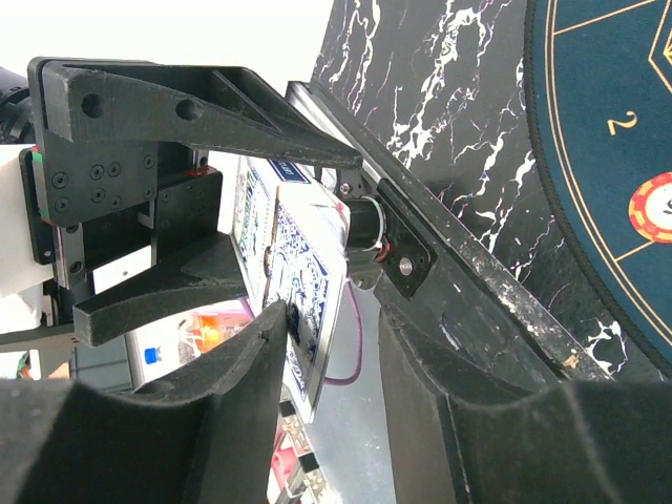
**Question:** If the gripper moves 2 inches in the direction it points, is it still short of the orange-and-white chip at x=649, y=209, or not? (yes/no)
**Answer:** Yes.

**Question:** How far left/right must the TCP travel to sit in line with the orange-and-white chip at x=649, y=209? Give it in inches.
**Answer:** 7.5 to the right

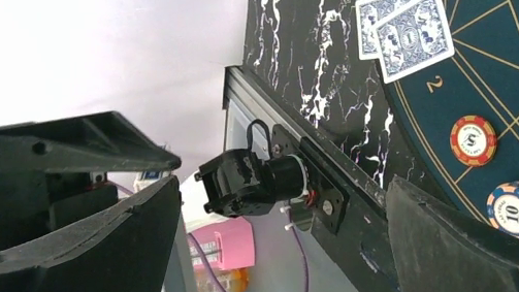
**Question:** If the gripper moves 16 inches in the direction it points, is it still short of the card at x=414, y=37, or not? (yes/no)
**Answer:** No.

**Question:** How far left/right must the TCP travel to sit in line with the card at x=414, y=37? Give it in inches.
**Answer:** 4.7 to the right

